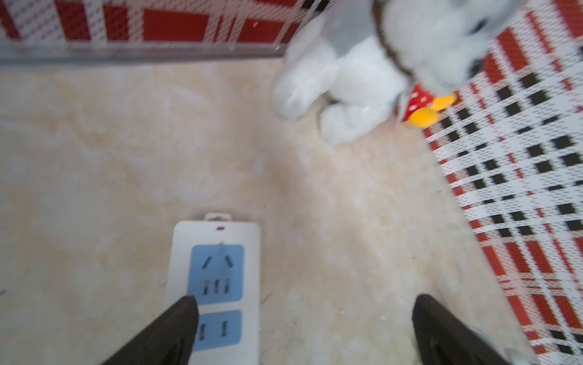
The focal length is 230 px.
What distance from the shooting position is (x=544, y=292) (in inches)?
17.39

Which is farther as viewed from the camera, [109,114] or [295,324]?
[295,324]

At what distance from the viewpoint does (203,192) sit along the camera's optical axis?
0.658 feet

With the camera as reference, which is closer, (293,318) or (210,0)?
(293,318)

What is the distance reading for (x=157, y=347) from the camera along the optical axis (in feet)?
0.26

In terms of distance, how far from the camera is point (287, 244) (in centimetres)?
22.6

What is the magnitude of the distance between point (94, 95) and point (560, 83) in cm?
59.6

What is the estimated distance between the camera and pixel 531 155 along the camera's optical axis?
0.38m

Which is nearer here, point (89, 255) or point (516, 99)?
point (89, 255)

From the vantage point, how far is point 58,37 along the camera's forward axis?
0.22m

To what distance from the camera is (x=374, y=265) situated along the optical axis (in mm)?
278

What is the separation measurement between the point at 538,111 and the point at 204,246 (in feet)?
1.77

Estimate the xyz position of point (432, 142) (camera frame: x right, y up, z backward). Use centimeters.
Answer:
(32.3, 8.5, -49.8)

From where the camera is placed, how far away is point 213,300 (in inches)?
7.07

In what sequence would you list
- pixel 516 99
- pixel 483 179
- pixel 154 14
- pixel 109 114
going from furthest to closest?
pixel 483 179 → pixel 516 99 → pixel 154 14 → pixel 109 114

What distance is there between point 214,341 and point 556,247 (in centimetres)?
60.4

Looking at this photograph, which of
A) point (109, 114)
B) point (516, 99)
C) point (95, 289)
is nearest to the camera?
point (95, 289)

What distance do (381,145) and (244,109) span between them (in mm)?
232

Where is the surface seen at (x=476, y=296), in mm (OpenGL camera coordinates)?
(323, -187, -381)

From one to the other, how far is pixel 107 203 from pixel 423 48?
261mm

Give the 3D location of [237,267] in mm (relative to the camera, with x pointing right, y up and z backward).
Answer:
(-45, -67, -195)

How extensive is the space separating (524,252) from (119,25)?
74.1 centimetres

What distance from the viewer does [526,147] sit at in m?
0.39
